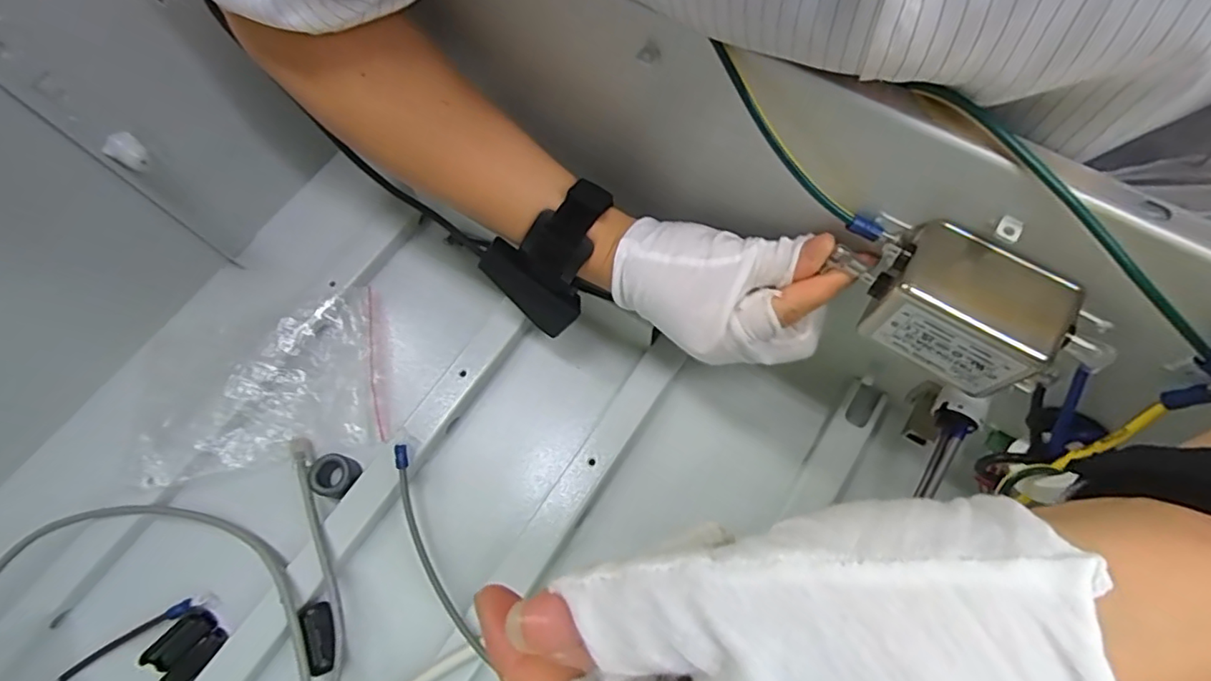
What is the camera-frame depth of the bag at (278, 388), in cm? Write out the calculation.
Edges: (142, 416), (385, 378)
True span parallel to the image plane: about 17.5 cm
Span in the image = sqrt((385 - 142)^2 + (416 - 378)^2) = 246 px
Focal length: about 570 px
Distance = focal length * true span / span in the image = 570 * 17.5 / 246 = 40.5 cm
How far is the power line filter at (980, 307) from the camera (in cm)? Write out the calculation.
Edges: (850, 225), (1071, 335)
True span parallel to the image plane: about 10.6 cm
Span in the image = sqrt((1071 - 850)^2 + (335 - 225)^2) = 247 px
Distance = focal length * true span / span in the image = 570 * 10.6 / 247 = 24.5 cm
